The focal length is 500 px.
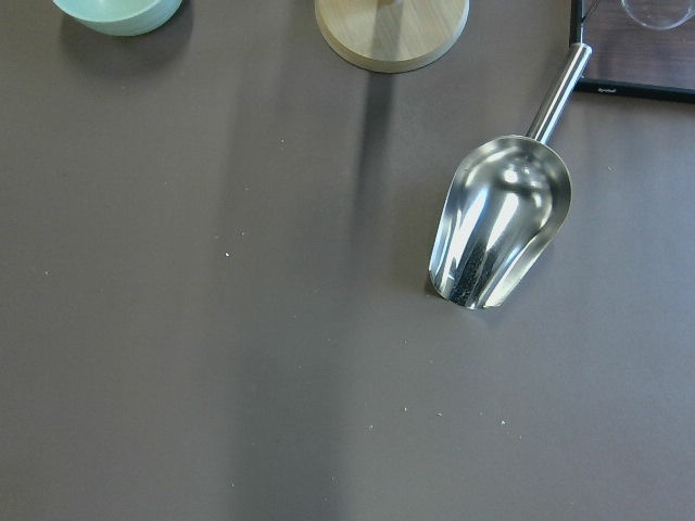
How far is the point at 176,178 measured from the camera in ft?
1.538

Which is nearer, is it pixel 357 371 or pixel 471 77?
pixel 357 371

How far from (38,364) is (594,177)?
0.520 metres

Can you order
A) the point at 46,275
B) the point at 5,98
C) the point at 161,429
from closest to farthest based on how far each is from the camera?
the point at 161,429, the point at 46,275, the point at 5,98

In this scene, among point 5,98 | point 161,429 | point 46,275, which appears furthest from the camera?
point 5,98

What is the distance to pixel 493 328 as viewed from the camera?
0.428 meters

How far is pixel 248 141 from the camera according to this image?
47.3 centimetres

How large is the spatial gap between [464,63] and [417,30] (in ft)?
0.177

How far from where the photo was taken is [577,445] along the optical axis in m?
0.406

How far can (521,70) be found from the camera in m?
0.474

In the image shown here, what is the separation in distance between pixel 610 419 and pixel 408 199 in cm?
24.9

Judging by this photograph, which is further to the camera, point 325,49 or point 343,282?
point 325,49

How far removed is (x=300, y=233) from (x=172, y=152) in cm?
14.7

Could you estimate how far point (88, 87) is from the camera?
0.492 m

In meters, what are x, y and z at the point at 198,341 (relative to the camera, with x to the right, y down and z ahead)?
(-0.131, 0.072, 0.438)

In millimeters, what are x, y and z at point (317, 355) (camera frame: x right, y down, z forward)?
(-27, 83, 431)

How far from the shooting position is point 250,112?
1.570 feet

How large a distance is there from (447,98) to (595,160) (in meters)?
0.145

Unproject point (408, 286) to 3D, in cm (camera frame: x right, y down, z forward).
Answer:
(5.2, 2.4, 43.9)

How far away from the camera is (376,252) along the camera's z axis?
17.57 inches

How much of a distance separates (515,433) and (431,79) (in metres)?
0.325

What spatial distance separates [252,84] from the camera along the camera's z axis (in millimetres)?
484
